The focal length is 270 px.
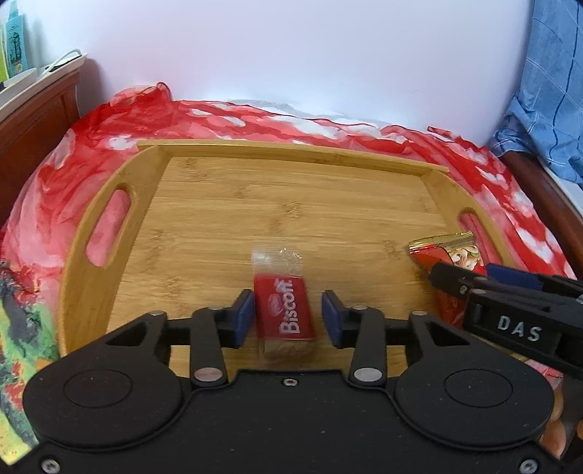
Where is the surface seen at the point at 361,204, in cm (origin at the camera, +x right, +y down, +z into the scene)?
(6.9, -2.5, 25.5)

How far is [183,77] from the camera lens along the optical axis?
0.44m

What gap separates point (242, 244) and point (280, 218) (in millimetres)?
42

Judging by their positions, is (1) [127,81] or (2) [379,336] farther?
(1) [127,81]

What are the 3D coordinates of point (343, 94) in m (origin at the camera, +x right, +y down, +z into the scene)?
(0.106, -0.270, 0.489)

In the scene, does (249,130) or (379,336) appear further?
(249,130)

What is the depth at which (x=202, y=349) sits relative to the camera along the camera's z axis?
71 millimetres

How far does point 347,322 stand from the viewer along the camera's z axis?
0.337ft

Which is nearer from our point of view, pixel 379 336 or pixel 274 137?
pixel 379 336

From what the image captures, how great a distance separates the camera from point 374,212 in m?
0.25

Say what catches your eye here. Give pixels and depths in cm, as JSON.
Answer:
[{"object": "bamboo tray", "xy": [254, 204], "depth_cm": 23.8}, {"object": "nut bag", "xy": [452, 255], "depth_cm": 17.6}, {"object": "red Biscoff biscuit packet", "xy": [283, 310], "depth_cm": 16.4}]

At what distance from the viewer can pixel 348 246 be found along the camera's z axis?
21.8 cm

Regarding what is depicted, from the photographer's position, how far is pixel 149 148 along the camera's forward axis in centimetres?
24.8

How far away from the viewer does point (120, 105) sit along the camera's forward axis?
404mm

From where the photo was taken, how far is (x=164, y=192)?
235 millimetres

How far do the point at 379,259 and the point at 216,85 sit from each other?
44.9 cm

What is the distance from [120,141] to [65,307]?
0.902 ft

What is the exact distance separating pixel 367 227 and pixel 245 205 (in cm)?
11.0
